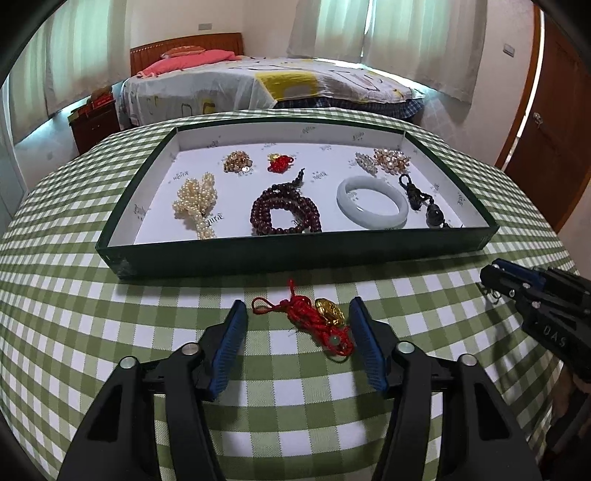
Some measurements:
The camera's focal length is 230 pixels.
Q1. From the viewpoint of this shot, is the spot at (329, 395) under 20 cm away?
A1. Yes

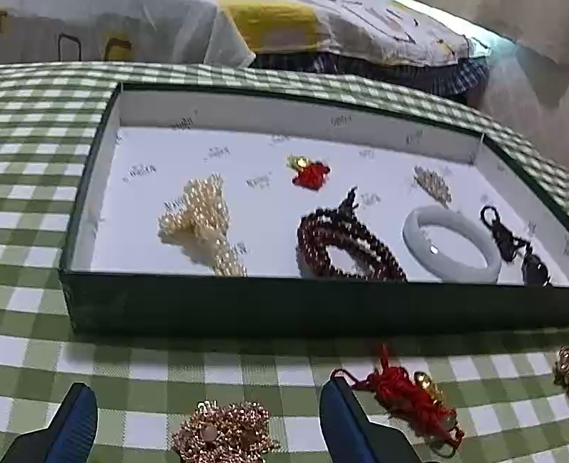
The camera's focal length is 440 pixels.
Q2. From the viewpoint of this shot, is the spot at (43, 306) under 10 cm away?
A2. No

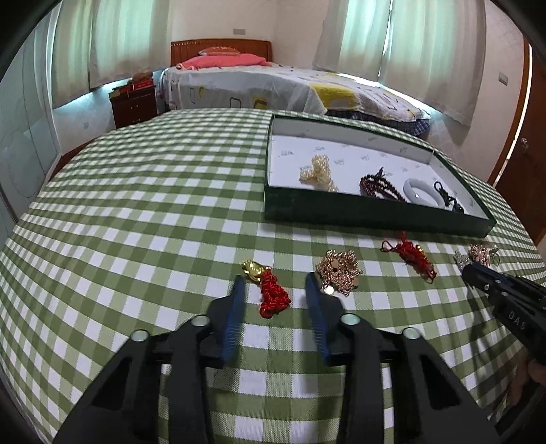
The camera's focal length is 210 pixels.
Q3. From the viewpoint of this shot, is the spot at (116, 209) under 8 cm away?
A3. No

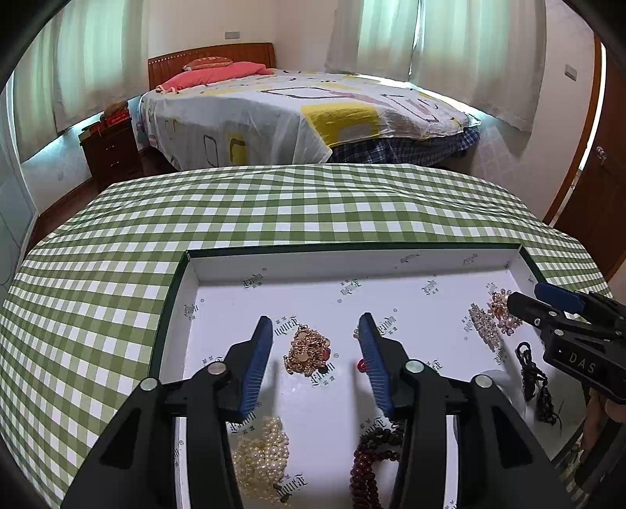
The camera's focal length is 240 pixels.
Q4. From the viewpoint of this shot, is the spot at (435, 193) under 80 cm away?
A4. Yes

